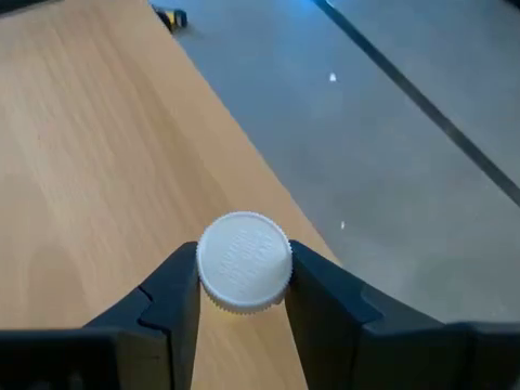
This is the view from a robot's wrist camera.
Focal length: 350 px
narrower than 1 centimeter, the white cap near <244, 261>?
No.
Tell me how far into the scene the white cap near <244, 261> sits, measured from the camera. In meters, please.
0.092
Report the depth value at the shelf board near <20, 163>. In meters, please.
0.192
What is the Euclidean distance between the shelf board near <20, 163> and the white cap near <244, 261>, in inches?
6.1
